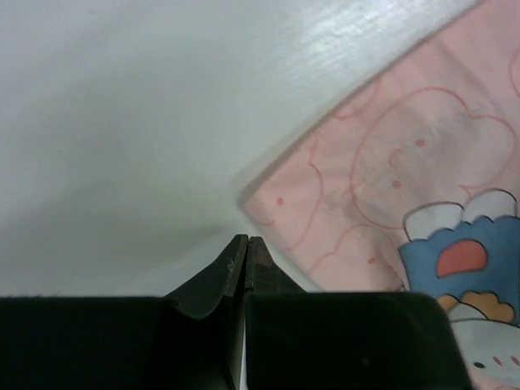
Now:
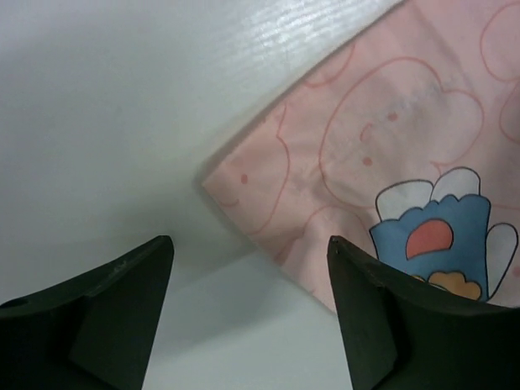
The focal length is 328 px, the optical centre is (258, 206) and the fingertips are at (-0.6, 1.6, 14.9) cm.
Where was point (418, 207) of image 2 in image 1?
[447, 228]
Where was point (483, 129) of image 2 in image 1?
[516, 152]
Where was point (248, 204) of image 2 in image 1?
[283, 223]
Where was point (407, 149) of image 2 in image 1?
[435, 172]
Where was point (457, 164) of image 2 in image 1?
[488, 186]
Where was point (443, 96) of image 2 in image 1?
[471, 122]
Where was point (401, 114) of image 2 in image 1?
[428, 140]
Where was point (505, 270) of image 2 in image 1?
out of view
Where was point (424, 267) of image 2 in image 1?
[456, 286]
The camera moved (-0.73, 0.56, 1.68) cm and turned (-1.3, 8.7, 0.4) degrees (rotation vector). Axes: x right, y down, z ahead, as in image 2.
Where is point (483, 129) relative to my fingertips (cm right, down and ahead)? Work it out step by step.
Same point in image 1: (516, 152)
Lens distortion: small
With the camera's turn undone = (516, 152) rotated by (1.3, -8.7, -0.4) degrees = (444, 148)
Disparity in x = 444 - 483 = -39 px
Pixels from centre = 444 - 258 = 186 px
Depth = (focal length * move right - pixels from centre * move ahead) / disparity = (328 * (-0.73) - 186 * 1.68) / (-39) = (-239.44 - 312.48) / (-39) = -551.92 / (-39) = 14.2 cm
Right of the camera ~ 10.0 cm
Down from the camera ~ -3.4 cm
From the fingertips = (right, down, depth) - fingertips = (10.0, -3.4, 14.2) - (-0.6, 1.6, 14.9) = (10.6, -5.0, -0.7) cm
Would closing now pinch that exact spot? no
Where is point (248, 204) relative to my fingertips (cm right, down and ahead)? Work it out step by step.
Same point in image 1: (283, 223)
Lens distortion: small, but the point shifts too little to triangulate reliably
Estimated depth ~ 14.3 cm
Right of the camera = (x - centre x) * depth / focal length = (248 - 258) * 14.3 / 328 = -0.4 cm
Down from the camera = (y - centre y) * depth / focal length = (204 - 206) * 14.3 / 328 = -0.1 cm
From the fingertips = (right, down, depth) - fingertips = (-0.4, -0.1, 14.3) - (-0.6, 1.6, 14.9) = (0.2, -1.7, -0.6) cm
Would closing now pinch that exact spot? maybe
